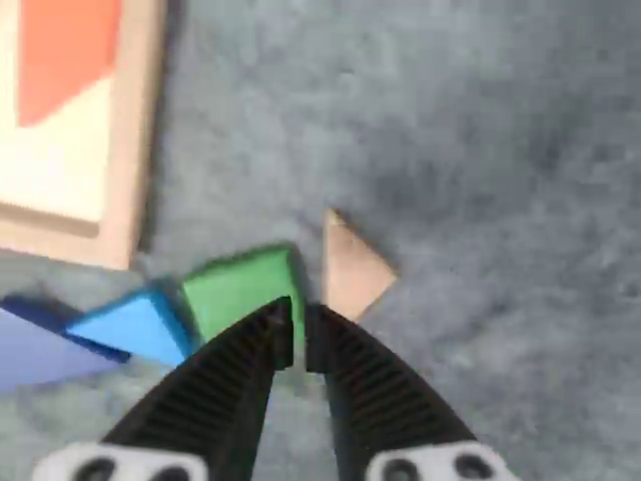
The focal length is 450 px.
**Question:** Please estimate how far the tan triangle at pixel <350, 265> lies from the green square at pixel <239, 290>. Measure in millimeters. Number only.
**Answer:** 38

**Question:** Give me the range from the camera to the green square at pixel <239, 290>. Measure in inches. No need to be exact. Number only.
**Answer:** 6

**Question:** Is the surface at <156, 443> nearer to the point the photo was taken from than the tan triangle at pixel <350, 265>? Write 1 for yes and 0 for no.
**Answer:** 1

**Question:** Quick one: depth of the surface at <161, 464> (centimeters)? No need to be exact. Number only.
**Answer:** 7

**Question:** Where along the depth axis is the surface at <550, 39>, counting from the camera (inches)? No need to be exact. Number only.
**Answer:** 5

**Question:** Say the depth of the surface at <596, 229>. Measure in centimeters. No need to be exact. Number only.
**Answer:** 15

